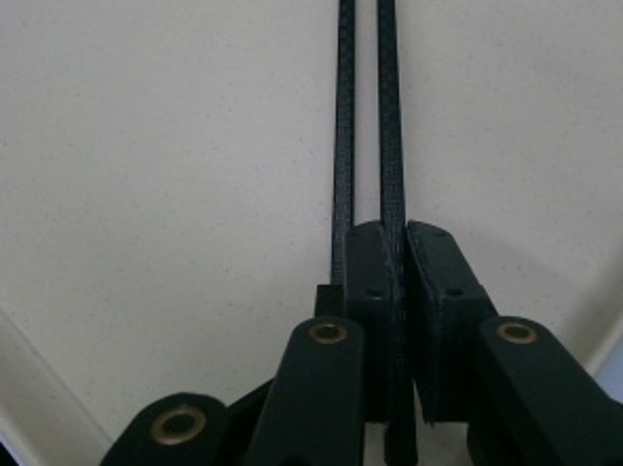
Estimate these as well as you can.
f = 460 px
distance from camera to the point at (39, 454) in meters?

About 0.109 m.

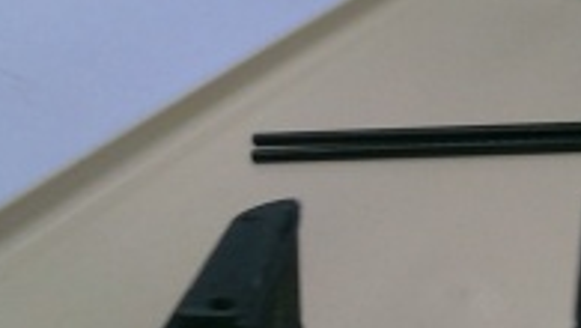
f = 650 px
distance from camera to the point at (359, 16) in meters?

About 0.306 m.

